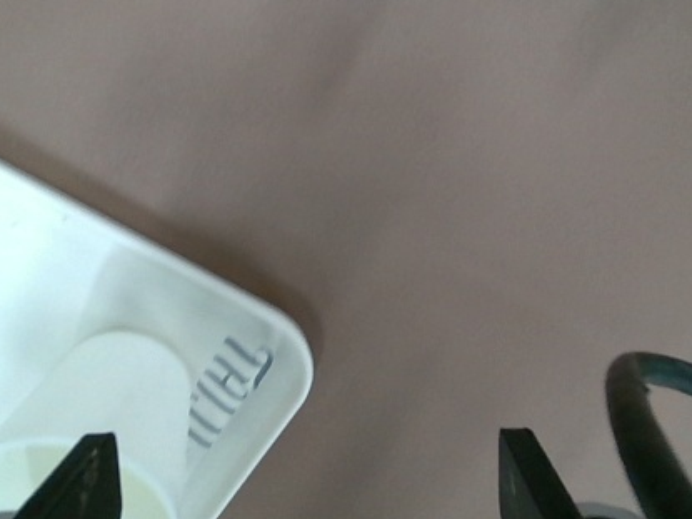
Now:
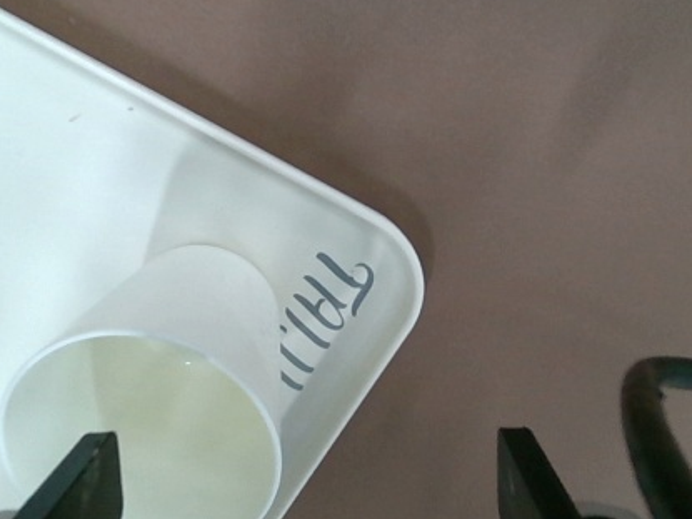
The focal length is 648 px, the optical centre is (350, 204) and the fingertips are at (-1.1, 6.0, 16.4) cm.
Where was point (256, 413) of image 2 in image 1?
[153, 494]
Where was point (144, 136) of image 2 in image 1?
[75, 242]
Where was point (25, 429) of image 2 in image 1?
out of view
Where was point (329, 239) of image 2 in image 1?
[235, 328]
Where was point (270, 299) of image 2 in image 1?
[183, 378]
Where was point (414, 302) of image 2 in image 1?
[305, 380]
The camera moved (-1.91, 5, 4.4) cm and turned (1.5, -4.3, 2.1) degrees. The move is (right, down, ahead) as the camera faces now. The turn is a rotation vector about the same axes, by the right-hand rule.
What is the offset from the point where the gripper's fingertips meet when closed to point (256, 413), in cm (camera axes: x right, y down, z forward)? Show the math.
Match in image 1: (153, 494)
Lens distortion: small
Corrected for the turn = (153, 494) rotated by (-1.5, 4.3, -2.1) degrees = (214, 515)
Parallax in y = 515 - 413 = 102 px
Pixels from centre = 515 - 204 = 311 px
Depth = (focal length · move down - pixels from centre · move ahead) / parallax = (648 · 5 - 311 · 4.4) / 102 = (3240 - 1368.4) / 102 = 1871.6 / 102 = 18.3 cm
Right of the camera = (x - centre x) · depth / focal length = (256 - 350) · 18.3 / 648 = -2.7 cm
Down from the camera = (y - centre y) · depth / focal length = (413 - 204) · 18.3 / 648 = 5.9 cm
Offset = (right, down, depth) - fingertips = (-2.7, 5.9, 18.3) - (-1.1, 6.0, 16.4) = (-1.6, -0.1, 1.9) cm
Between the fingers? no
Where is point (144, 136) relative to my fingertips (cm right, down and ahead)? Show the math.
Match in image 1: (75, 242)
Lens distortion: small
Corrected for the turn = (75, 242) rotated by (-1.5, 4.3, -2.1) degrees = (132, 267)
Parallax in y = 267 - 136 = 131 px
Pixels from centre = 267 - 204 = 63 px
Depth = (focal length · move down - pixels from centre · move ahead) / parallax = (648 · 5 - 63 · 4.4) / 131 = (3240 - 277.2) / 131 = 2962.8 / 131 = 22.6 cm
Right of the camera = (x - centre x) · depth / focal length = (144 - 350) · 22.6 / 648 = -7.2 cm
Down from the camera = (y - centre y) · depth / focal length = (136 - 204) · 22.6 / 648 = -2.4 cm
Offset = (right, down, depth) - fingertips = (-7.2, -2.4, 22.6) - (-1.1, 6.0, 16.4) = (-6.1, -8.4, 6.2) cm
Between the fingers? no
